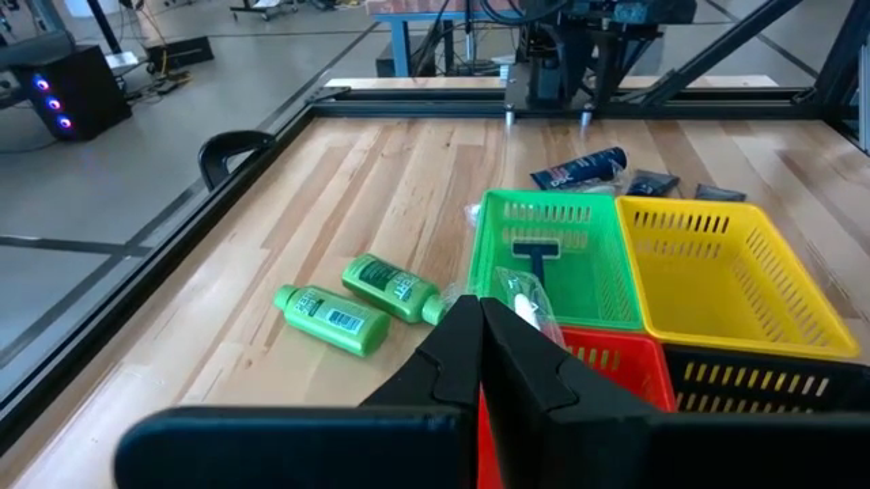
Prompt: Quick check: width of the green bottle located at x=343, y=321 in cm? Reply in plain English.
Response: 3.5 centimeters or so.

Prompt: What's the as-the-crow-flies distance from the red basket located at x=623, y=355 to the green bottle located at x=343, y=321 in cm? Reply in plain English.
Response: Somewhere around 19.4 centimeters.

Prompt: Which is the closer of the two, the green bottle located at x=343, y=321 or the red basket? Reply in plain English.
Response: The red basket is closer to the camera.

